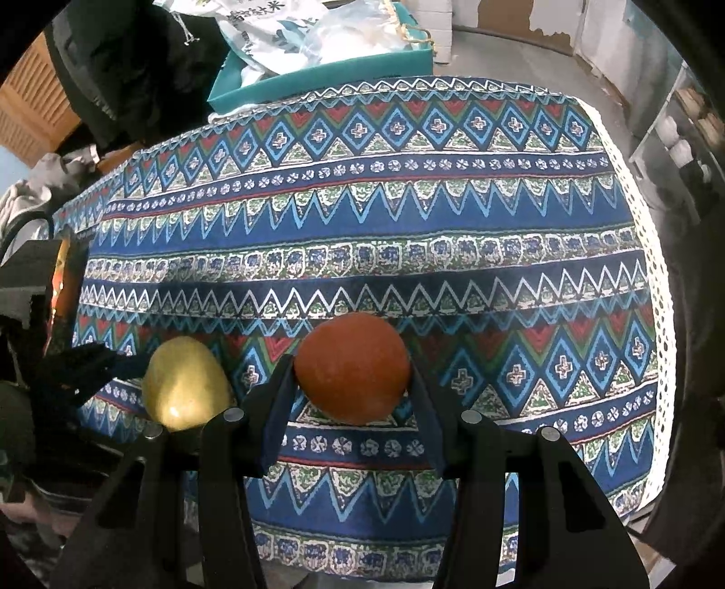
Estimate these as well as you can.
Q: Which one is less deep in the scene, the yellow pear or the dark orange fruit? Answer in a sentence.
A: Of the yellow pear and the dark orange fruit, the camera is closer to the dark orange fruit.
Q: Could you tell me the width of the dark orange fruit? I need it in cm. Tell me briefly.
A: Width-wise, the dark orange fruit comes in at 4.5 cm.
